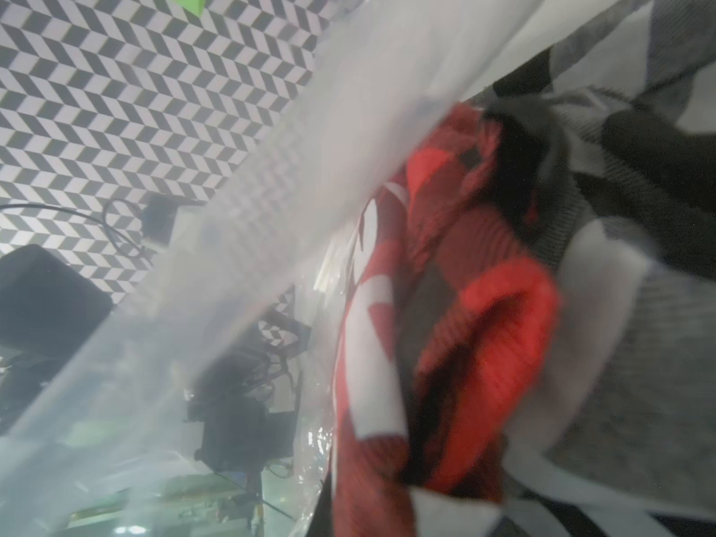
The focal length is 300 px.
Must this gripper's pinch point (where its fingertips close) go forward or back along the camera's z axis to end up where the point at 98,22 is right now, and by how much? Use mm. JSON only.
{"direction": "forward", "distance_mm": 277}

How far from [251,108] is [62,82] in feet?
0.80

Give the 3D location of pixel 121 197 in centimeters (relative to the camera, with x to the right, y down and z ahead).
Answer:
(-38.6, -10.8, 46.9)

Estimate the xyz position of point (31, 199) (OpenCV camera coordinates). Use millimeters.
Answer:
(-489, -96, 421)

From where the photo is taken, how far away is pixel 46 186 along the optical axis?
42.2 cm

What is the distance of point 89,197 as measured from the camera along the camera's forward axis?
45.1 centimetres

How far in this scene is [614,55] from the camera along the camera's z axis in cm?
9.7

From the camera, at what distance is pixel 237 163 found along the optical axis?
51.1 cm

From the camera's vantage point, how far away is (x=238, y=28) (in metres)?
0.44

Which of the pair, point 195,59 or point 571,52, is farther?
point 195,59

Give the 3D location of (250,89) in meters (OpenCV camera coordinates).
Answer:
(-0.171, -0.263, 0.471)

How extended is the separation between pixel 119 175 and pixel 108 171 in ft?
0.05

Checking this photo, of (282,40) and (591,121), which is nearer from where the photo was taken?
(591,121)

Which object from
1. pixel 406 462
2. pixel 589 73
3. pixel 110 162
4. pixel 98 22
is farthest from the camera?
pixel 110 162

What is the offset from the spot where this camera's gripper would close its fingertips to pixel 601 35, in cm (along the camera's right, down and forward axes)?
(7.7, -12.2, 0.8)

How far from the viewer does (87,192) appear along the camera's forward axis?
448mm

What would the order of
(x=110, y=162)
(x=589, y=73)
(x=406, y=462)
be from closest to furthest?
(x=406, y=462) < (x=589, y=73) < (x=110, y=162)

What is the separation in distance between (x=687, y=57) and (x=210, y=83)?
1.708 ft

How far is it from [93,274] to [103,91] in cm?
28.8

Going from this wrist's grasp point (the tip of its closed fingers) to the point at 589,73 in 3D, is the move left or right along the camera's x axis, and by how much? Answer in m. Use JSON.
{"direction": "right", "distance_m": 0.073}

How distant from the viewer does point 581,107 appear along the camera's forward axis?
0.08 metres

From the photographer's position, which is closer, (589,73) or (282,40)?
(589,73)

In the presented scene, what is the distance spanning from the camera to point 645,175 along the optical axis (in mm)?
71

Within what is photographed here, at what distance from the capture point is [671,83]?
0.09 m

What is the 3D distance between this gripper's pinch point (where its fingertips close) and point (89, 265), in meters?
0.62

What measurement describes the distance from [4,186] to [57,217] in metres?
0.07

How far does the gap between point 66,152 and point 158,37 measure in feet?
0.67
